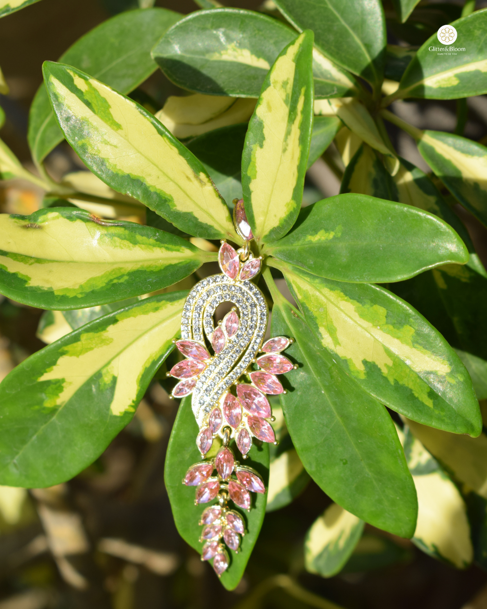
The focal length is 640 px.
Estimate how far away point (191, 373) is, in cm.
13.4
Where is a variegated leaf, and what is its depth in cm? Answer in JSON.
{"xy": [280, 144], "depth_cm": 11.8}
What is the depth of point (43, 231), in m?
0.13
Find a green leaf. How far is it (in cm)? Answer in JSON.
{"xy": [344, 433], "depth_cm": 12.8}
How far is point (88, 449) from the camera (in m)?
0.13
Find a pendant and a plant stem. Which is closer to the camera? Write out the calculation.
Pendant: pixel (229, 388), depth ≈ 13.4 cm
Plant stem: pixel (402, 124), depth ≈ 15.4 cm
Comparison: 13.4 < 15.4
Answer: pendant
